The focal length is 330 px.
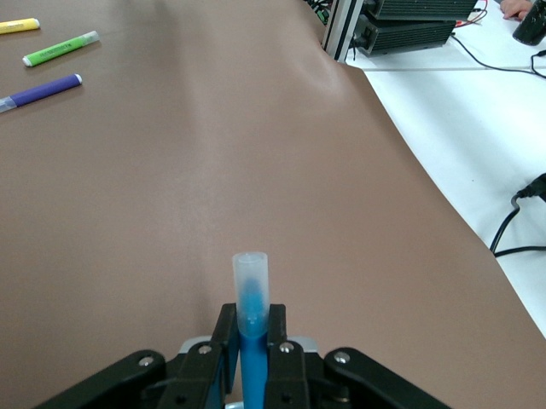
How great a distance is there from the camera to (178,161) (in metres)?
0.432

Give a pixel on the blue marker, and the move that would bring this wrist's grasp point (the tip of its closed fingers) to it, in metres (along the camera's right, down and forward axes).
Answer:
[251, 316], offset (0.000, -0.012, -0.021)

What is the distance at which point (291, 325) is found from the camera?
0.325 metres

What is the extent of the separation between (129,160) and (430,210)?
1.317 feet

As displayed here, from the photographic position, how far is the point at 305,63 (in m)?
0.614

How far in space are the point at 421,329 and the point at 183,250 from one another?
26.3 cm

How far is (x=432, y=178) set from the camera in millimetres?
492

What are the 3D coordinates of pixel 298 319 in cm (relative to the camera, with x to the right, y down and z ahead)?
(2.3, 11.4, 32.9)

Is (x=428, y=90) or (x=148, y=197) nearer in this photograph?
(x=148, y=197)

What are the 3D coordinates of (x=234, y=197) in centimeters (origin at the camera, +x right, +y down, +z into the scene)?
(-5.1, -1.1, 41.0)

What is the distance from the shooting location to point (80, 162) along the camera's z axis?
41.0 cm

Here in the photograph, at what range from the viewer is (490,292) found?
0.377 m

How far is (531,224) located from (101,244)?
22.03 inches

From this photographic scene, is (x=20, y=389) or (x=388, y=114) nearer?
(x=20, y=389)

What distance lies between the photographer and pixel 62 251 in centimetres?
33.7

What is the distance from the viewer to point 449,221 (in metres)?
0.433

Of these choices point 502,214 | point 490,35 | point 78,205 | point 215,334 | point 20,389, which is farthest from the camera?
point 490,35

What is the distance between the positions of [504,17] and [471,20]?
133mm
